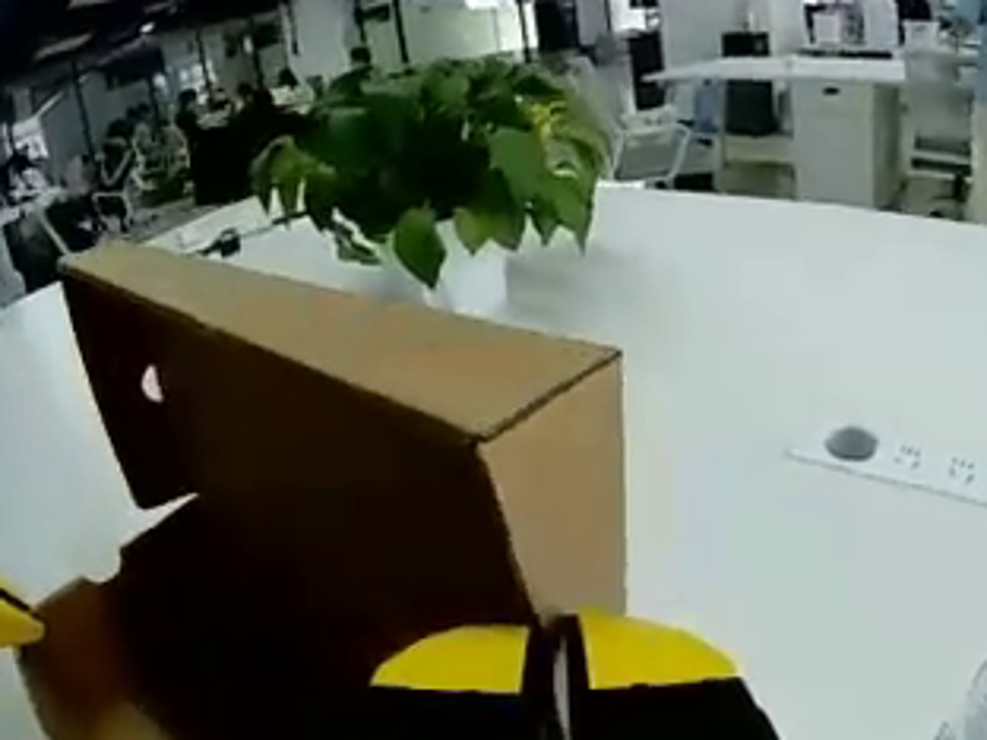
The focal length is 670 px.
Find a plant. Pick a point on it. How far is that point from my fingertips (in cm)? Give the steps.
Where the fingertips would meet: at (609, 595), depth: about 12.8 cm
Plant: at (482, 147), depth: about 62.6 cm
Forward = object depth - fingertip depth = 62.6 - 12.8 = 49.8 cm
Right of the fingertips: about -8.0 cm
Down from the fingertips: about -22.5 cm
Total distance = sqrt(forward^2 + right^2 + down^2) = sqrt(49.8^2 + (-8.0)^2 + (-22.5)^2) = 55.2 cm
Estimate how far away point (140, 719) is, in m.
0.284
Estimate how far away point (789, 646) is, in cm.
30.9
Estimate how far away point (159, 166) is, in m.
4.829
